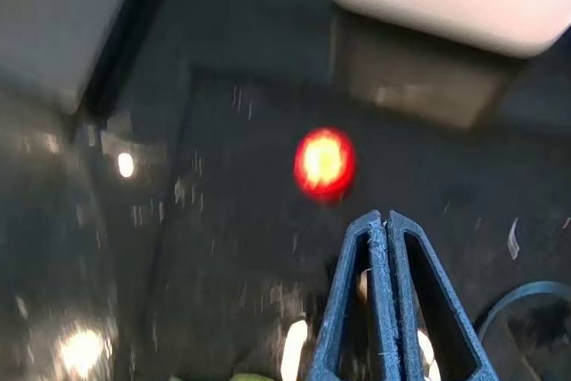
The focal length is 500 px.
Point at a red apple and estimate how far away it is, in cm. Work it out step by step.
Position in the image: (324, 163)
Edges: (293, 165), (355, 165)
Apparent span = 355 - 293 = 62 px
True span ~ 3.7 cm
Depth = focal length * true span / apparent span = 500 * 3.7 / 62 = 29.8 cm
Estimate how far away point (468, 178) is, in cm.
30.8
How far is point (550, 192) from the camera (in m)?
0.306
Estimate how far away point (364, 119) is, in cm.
31.2
